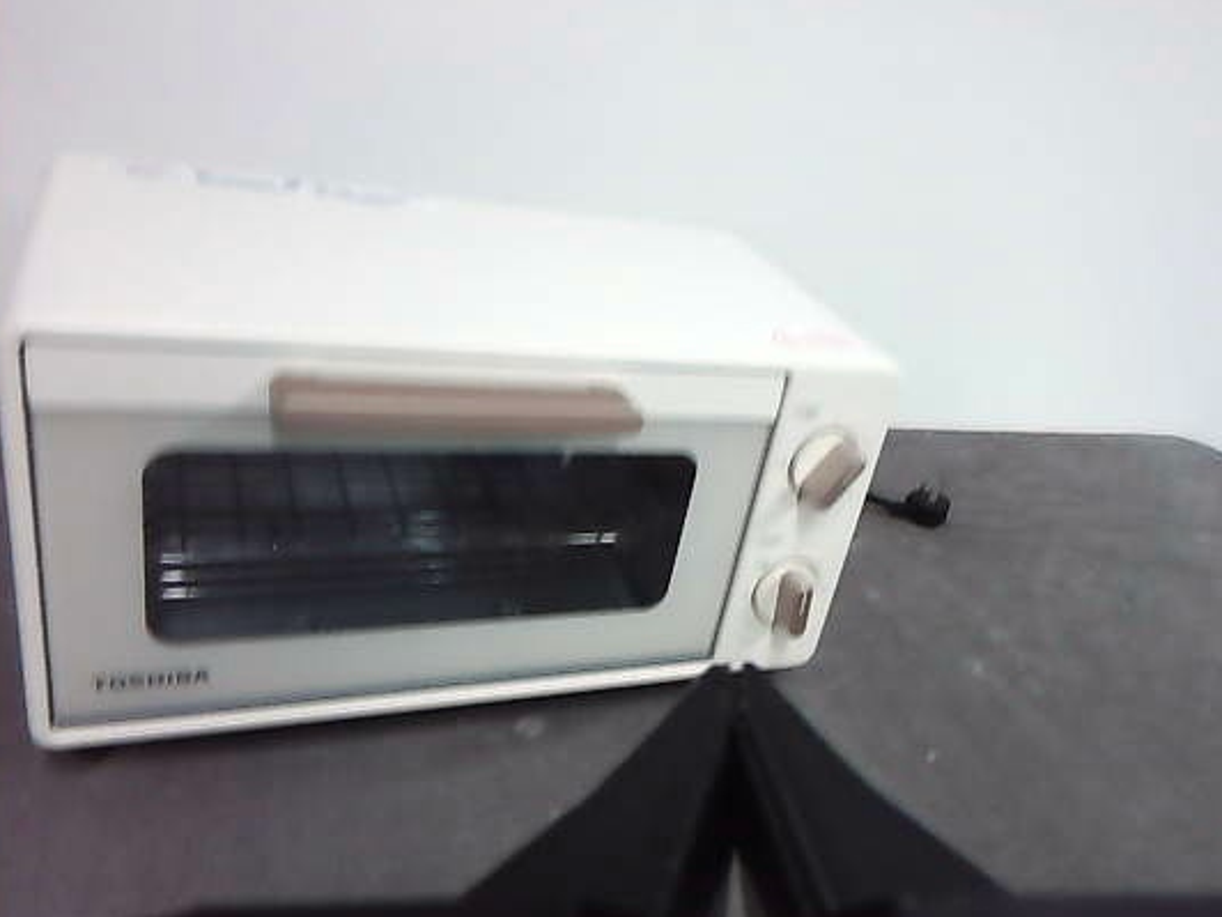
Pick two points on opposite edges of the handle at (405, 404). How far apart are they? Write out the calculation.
Actual size ≈ 13.3 cm
Edges: (269, 401), (636, 410)
Apparent size = sqrt((636 - 269)^2 + (410 - 401)^2) = 367 px
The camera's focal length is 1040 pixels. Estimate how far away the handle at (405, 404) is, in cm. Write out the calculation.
Depth = focal length * actual size / apparent size = 1040 * 13.3 / 367 = 37.7 cm
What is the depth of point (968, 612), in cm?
72.4
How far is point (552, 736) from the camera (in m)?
0.522
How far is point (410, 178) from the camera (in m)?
0.713
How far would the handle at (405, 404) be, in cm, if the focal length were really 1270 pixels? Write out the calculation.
Depth = focal length * actual size / apparent size = 1270 * 13.3 / 367 = 46.0 cm
